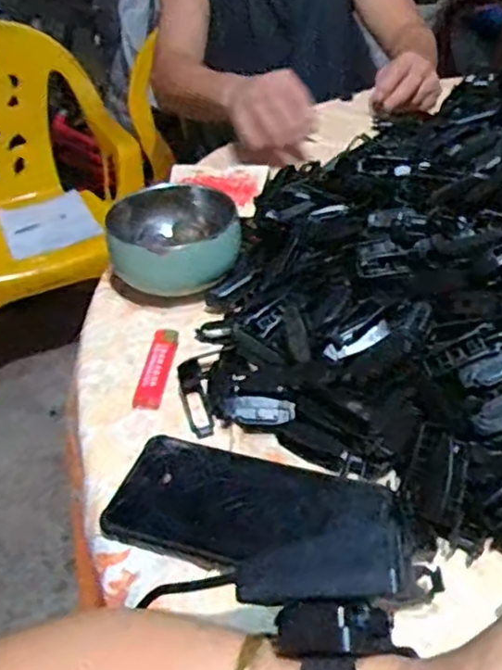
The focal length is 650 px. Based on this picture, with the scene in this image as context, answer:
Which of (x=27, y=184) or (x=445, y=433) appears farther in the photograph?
(x=27, y=184)

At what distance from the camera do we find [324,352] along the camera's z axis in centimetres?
46.4

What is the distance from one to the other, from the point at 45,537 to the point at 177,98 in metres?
0.893

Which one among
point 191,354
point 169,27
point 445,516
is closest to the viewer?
point 445,516

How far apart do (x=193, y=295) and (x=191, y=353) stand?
0.245 feet

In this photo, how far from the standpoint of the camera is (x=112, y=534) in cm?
40.3

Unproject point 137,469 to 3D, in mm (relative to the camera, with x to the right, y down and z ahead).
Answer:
(-74, 87, 431)

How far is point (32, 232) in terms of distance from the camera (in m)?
1.667

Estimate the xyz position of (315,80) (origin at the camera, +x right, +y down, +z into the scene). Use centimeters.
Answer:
(12.4, -48.9, 120.2)

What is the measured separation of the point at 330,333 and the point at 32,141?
145.9 cm

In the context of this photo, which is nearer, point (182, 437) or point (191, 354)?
point (182, 437)

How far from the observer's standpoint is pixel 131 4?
73.64 inches

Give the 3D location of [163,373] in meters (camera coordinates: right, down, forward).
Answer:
(-0.067, 0.029, 0.501)

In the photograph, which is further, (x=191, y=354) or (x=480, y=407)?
(x=191, y=354)

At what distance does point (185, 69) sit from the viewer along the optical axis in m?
1.043

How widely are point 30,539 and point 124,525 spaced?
1.032 m

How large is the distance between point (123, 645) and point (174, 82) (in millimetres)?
923

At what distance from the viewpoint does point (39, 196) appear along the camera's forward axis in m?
1.636

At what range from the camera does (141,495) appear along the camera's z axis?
41.6 centimetres

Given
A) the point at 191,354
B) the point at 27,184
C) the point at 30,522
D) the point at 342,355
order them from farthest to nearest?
the point at 27,184 → the point at 30,522 → the point at 191,354 → the point at 342,355

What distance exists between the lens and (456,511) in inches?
15.41

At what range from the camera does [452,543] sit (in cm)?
38.3

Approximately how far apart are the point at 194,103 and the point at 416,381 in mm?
814
